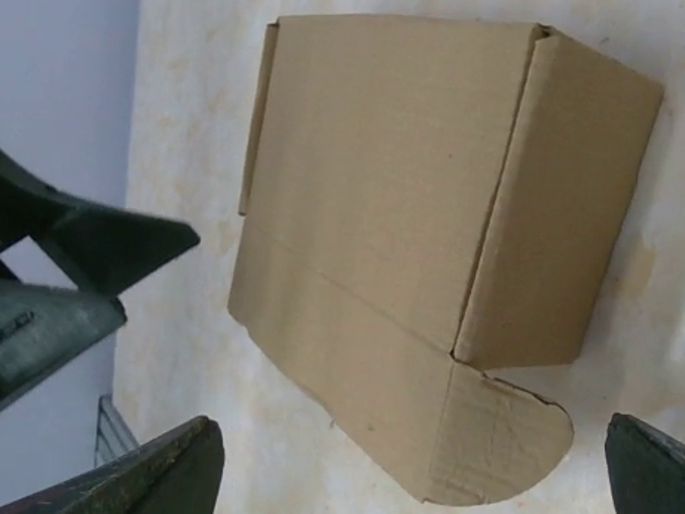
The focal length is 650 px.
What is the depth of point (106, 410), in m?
0.77
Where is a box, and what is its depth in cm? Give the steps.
Location: (450, 134)
Endpoints: (363, 450), (475, 21)
Apparent span = √((475 − 363)² + (450 − 21)²) = 443 px
Physical span ≈ 13.8 cm
Distance from the camera = focal length × physical span / apparent span = 650 × 13.8 / 443 = 20.2 cm
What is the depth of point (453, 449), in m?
0.19
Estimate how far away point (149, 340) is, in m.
0.64
